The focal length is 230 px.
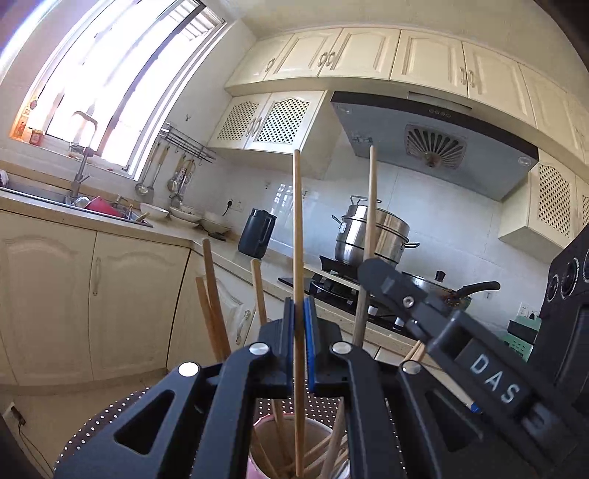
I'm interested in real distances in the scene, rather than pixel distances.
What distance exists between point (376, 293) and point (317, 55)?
1.406 meters

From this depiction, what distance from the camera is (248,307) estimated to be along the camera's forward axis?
2.437ft

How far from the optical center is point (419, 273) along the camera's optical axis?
1.035 metres

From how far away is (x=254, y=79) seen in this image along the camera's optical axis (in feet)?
3.754

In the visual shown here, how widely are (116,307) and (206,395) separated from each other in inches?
34.65

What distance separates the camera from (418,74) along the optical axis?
70.1 centimetres

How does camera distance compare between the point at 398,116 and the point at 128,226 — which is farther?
the point at 398,116

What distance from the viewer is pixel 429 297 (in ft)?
0.285

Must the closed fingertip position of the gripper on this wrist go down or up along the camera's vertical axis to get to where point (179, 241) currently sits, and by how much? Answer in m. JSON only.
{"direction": "up", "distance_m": 0.057}

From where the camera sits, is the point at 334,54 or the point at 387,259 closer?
the point at 387,259

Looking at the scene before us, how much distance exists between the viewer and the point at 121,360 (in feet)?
2.194

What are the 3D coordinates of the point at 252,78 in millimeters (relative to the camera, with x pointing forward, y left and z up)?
(1152, 280, 1082)

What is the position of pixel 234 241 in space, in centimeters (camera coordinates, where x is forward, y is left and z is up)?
(142.9, 39.9, 3.5)

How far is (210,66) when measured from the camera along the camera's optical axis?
1099mm

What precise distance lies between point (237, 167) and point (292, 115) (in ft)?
2.275

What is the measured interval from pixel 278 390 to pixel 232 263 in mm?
758

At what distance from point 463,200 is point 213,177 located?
1.630 meters

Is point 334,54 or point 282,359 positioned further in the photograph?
point 334,54

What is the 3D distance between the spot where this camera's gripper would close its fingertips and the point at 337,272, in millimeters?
698

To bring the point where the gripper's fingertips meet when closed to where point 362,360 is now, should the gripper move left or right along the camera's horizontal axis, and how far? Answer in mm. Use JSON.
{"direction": "right", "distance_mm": 24}

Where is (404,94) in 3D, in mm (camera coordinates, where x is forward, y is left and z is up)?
(804, -509, 717)

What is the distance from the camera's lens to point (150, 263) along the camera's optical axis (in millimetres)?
743

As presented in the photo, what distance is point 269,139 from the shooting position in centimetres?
115.4

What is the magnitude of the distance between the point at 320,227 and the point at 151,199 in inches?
41.21

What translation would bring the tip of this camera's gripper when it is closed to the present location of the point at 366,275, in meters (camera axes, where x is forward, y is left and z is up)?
(-0.007, -0.040, 0.018)

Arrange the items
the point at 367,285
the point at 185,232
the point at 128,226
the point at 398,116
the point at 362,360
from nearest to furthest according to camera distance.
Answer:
1. the point at 362,360
2. the point at 367,285
3. the point at 128,226
4. the point at 398,116
5. the point at 185,232

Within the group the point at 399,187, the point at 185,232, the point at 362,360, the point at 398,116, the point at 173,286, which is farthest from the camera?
the point at 399,187
